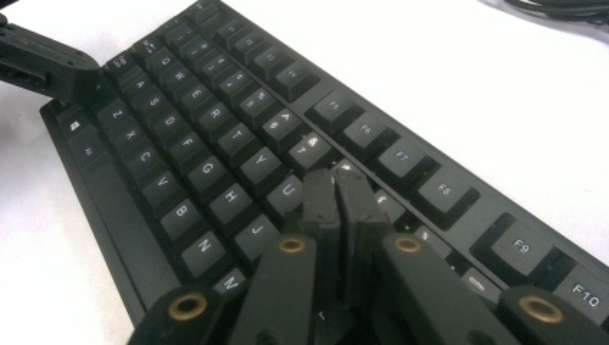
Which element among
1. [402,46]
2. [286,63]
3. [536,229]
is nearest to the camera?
[536,229]

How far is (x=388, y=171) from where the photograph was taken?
116 mm

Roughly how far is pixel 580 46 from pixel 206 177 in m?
0.195

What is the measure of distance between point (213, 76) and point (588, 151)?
17.3 centimetres

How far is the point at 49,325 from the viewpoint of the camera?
13.2cm

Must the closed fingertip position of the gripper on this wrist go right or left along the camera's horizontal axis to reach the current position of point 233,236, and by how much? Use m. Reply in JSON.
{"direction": "left", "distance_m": 0.035}

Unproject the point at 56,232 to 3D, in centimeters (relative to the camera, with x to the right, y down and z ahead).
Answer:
(-12.4, 3.0, 15.5)

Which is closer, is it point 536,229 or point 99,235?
point 536,229

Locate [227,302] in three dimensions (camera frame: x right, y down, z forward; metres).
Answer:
(-0.014, 0.024, 0.057)

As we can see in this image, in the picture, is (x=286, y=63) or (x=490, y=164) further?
(x=286, y=63)

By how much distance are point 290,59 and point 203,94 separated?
47 mm

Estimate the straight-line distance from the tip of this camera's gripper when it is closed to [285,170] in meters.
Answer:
0.023

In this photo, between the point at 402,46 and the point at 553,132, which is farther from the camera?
the point at 402,46

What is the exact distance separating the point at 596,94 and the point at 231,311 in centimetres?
18.1

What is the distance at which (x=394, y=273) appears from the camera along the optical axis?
6.0 cm

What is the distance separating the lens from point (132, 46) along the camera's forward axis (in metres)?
0.188

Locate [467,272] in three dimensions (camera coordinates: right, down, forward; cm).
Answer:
(5.0, 3.0, 9.5)

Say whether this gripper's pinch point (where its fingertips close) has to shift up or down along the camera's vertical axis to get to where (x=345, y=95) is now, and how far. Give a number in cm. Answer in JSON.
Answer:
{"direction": "up", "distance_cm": 4.0}

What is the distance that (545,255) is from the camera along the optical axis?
9.3 cm

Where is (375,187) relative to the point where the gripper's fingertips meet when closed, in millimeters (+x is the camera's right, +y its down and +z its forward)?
(18, -1, 6)

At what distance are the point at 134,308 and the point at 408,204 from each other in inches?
4.24

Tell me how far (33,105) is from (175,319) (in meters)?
0.232

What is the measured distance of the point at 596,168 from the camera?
12.6 centimetres

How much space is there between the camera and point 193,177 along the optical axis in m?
0.131

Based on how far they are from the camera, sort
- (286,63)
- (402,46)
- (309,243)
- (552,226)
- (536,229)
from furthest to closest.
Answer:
(402,46), (286,63), (552,226), (536,229), (309,243)

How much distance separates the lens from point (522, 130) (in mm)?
140

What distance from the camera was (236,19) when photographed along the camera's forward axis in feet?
0.593
